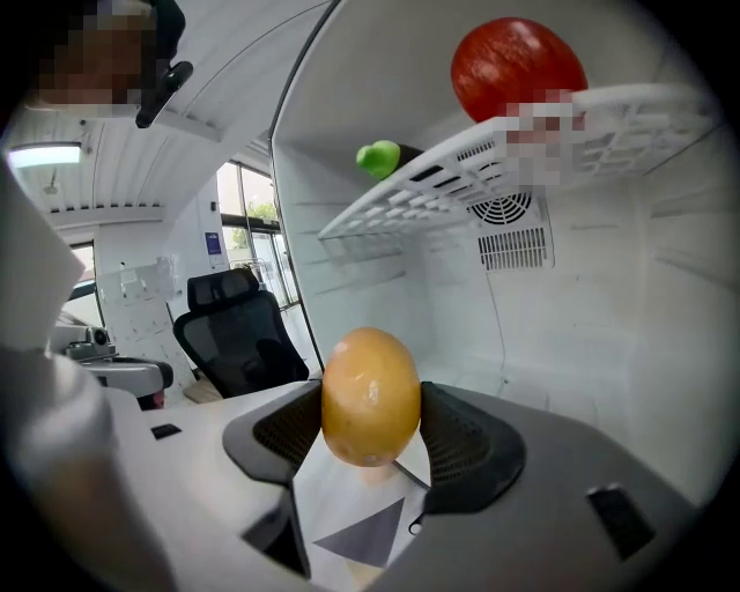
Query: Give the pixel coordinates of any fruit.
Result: [370, 397]
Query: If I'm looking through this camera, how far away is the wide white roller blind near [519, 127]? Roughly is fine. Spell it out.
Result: Not found
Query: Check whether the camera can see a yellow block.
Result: No
